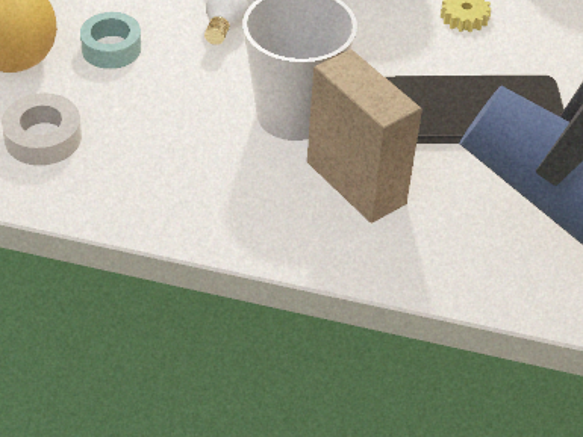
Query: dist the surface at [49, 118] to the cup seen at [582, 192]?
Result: ~403 mm
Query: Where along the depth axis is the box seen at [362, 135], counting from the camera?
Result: ~914 mm
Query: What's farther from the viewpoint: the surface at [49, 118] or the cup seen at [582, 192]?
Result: the surface at [49, 118]
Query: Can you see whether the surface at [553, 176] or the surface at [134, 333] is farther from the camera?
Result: the surface at [134, 333]
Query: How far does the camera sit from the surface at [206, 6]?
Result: ~1080 mm
